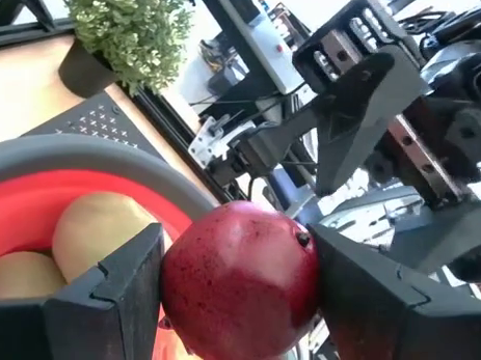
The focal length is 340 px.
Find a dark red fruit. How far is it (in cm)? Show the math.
Location: (241, 277)
Endpoints: (162, 280), (318, 280)
Apparent size = 318 − 162 = 156 px
Physical size ≈ 4.2 cm
Distance = focal length × physical size ÷ apparent size = 340 × 4.2 ÷ 156 = 9.2 cm
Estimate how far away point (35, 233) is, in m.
0.159
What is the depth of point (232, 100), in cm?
104.8
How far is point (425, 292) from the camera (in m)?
0.063
